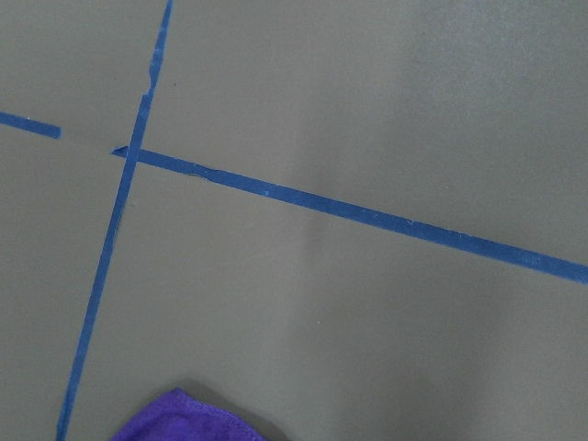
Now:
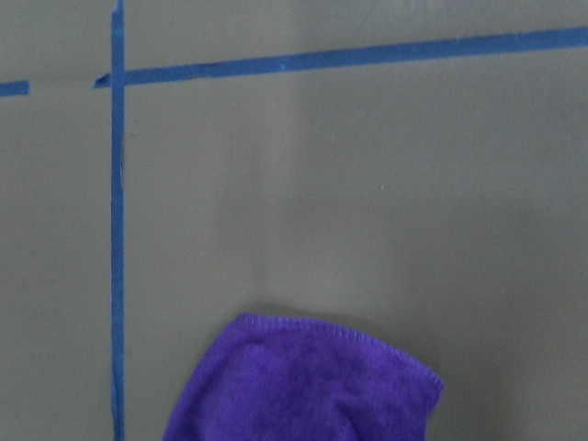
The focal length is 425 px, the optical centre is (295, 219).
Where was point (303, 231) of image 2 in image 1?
[246, 335]
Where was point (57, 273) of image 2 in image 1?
[43, 297]
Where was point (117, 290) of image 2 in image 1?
[86, 329]
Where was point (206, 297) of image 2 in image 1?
[155, 361]
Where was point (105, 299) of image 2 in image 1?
[75, 333]
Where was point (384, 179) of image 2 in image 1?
[322, 316]
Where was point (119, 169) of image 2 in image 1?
[114, 230]
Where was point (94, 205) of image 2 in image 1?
[86, 252]
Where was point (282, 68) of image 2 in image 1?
[266, 193]
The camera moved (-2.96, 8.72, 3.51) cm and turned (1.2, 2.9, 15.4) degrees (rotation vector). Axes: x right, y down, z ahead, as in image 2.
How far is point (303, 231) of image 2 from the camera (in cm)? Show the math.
In image 1: (246, 335)
Lens distortion: small
Corrected for the turn = (246, 335) rotated by (-1.2, -2.9, -15.4) degrees = (258, 357)
Shift in y = 357 − 231 = 126 px
Pixels from centre = 357 − 219 = 138 px
Depth = (focal length × move down − pixels from centre × move ahead) / shift = (425 × 8.72 − 138 × 3.51) / 126 = (3706 − 484.38) / 126 = 3221.62 / 126 = 25.6 cm
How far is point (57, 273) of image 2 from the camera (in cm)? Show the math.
In image 1: (43, 297)
Lens distortion: small
Corrected for the turn = (43, 297) rotated by (-1.2, -2.9, -15.4) degrees = (44, 378)
Shift in y = 378 − 273 = 105 px
Pixels from centre = 378 − 219 = 159 px
Depth = (focal length × move down − pixels from centre × move ahead) / shift = (425 × 8.72 − 159 × 3.51) / 105 = (3706 − 558.09) / 105 = 3147.91 / 105 = 30.0 cm
